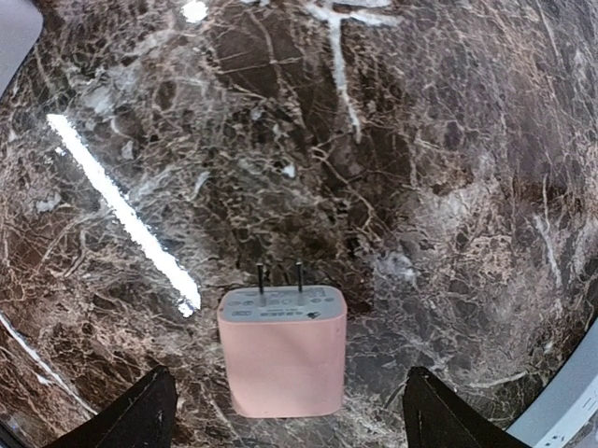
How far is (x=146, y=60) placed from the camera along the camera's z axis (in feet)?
0.321

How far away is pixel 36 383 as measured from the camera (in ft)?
0.435

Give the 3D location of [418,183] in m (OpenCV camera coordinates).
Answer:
(0.047, -0.015, 0.110)

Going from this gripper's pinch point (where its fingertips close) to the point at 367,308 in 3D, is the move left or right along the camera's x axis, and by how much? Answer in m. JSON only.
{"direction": "right", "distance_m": 0.030}

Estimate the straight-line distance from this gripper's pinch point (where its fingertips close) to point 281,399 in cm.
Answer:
1.0

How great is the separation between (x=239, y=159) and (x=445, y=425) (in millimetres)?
103

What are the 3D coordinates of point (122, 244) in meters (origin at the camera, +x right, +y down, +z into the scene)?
(-0.065, 0.008, 0.113)

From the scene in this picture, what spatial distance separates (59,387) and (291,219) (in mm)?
163

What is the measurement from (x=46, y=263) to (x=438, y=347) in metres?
0.182

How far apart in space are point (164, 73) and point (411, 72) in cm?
8.8

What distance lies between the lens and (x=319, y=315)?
0.095 m

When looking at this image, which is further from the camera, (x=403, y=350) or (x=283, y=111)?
(x=403, y=350)

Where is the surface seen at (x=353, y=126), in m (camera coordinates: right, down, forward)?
(0.022, -0.034, 0.105)

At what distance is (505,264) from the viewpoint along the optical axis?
11.8cm

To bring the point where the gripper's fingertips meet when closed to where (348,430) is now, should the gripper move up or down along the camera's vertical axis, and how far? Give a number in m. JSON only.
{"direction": "down", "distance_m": 0.053}

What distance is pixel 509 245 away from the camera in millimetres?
116

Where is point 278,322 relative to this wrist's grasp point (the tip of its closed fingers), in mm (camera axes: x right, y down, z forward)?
(-4, -23, -1)

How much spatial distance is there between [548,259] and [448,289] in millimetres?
59

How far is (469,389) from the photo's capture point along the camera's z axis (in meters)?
0.135

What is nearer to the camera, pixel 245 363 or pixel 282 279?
pixel 245 363

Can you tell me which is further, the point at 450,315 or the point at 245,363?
the point at 450,315

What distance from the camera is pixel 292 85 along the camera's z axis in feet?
0.333

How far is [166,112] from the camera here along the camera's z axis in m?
0.103

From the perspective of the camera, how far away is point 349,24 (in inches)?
3.79

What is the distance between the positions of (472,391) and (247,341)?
5.08 inches
